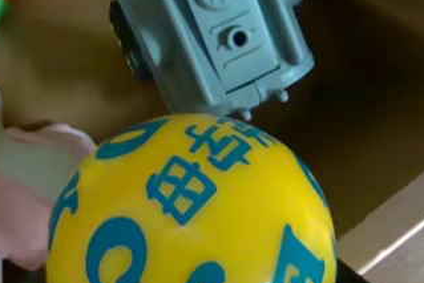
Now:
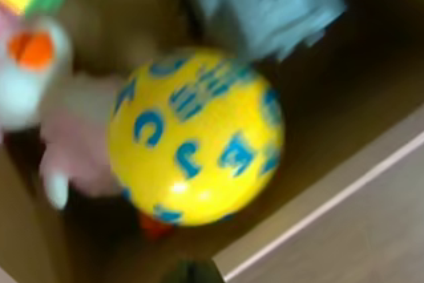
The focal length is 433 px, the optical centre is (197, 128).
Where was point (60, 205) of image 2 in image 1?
out of view
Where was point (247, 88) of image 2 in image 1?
moved
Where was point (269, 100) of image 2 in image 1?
moved
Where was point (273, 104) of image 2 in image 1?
moved
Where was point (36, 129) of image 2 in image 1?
out of view
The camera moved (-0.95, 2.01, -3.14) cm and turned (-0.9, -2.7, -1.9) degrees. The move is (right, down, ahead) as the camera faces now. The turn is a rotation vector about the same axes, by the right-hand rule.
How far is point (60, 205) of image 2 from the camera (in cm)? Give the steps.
Match in image 1: out of view, so can't triangulate
Depth ≈ 19.5 cm
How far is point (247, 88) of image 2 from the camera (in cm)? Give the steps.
Match in image 1: it moved, so can't triangulate
Depth ≈ 14.3 cm
